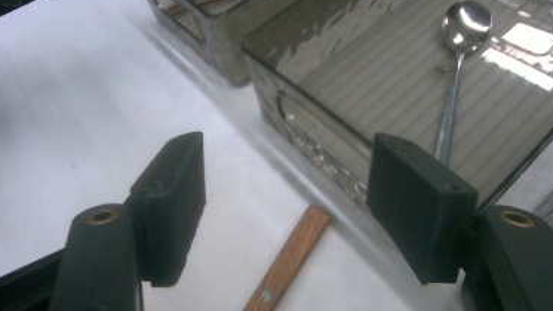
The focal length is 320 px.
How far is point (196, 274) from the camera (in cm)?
20.6
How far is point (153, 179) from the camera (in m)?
0.07
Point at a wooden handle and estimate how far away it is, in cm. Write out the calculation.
Position in the image: (313, 222)
Edge pixels: (278, 257), (298, 269)
Apparent size = √((298 − 278)² + (269 − 257)²) = 23 px
Physical size ≈ 1.4 cm
Distance from the camera = focal length × physical size ÷ apparent size = 320 × 1.4 ÷ 23 = 19.5 cm
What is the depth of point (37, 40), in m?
0.36
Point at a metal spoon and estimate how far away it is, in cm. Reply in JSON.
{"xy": [466, 24], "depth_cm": 25.2}
